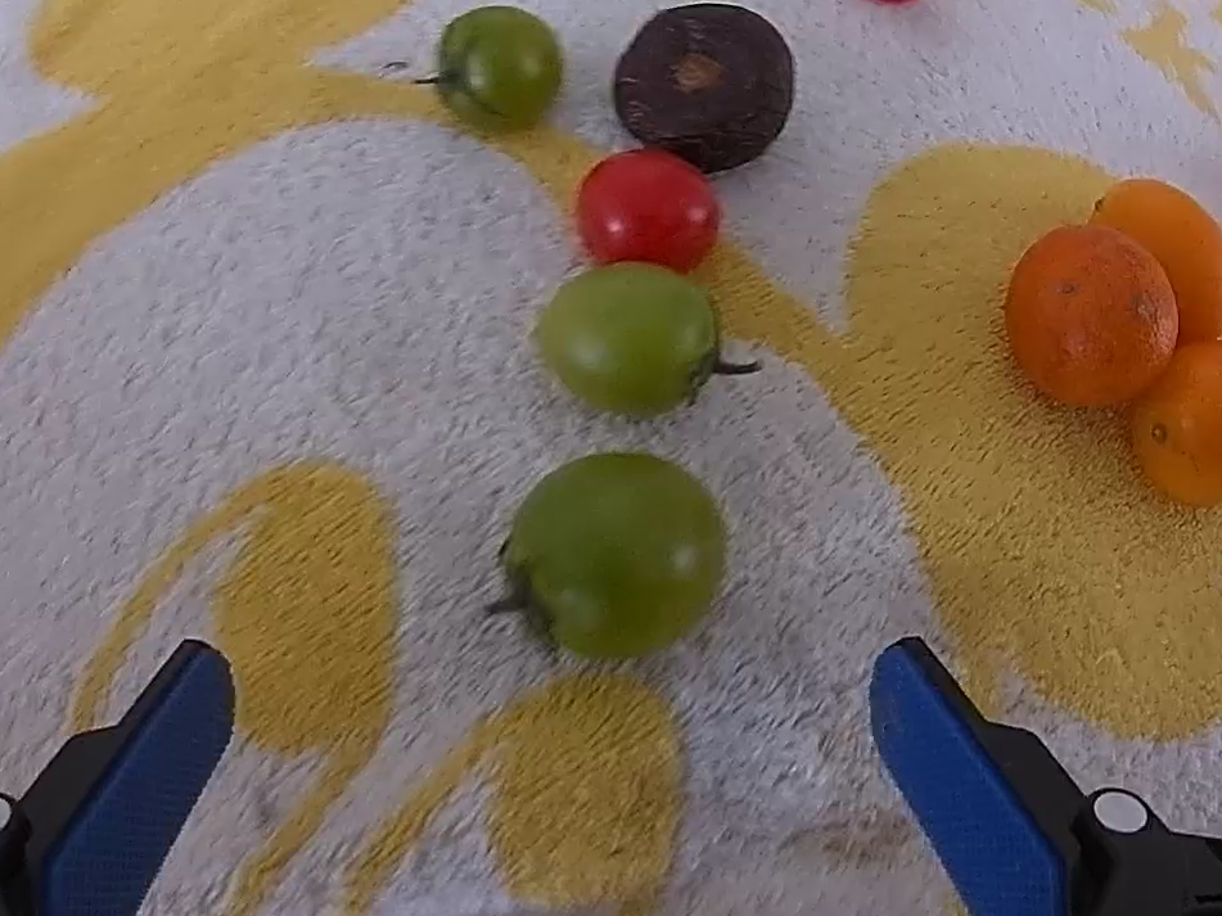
Can I get the width of the green fruit seen at (614, 550), in cm?
Answer:
3.3
When you look at this picture and think about how far things are from the camera, which would you say is nearer, the green fruit seen at (614, 550) or the green tomato seen at (500, 57)?
Answer:
green fruit
Distance of the towel seen at (121, 319) from the lens, in cm?
Answer:
16.0
